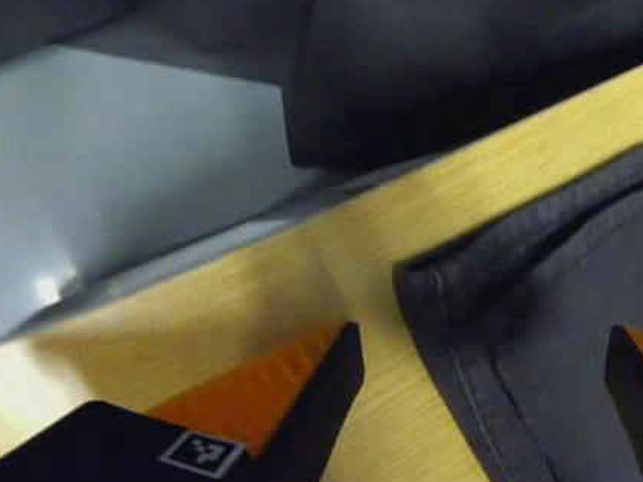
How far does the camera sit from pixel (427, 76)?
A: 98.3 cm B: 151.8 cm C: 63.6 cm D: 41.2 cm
C: 63.6 cm
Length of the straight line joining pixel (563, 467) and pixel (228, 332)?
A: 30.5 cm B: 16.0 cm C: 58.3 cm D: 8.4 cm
B: 16.0 cm
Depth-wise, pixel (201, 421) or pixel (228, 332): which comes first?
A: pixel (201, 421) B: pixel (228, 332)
A: pixel (201, 421)
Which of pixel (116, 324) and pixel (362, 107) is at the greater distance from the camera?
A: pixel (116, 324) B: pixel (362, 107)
B: pixel (362, 107)
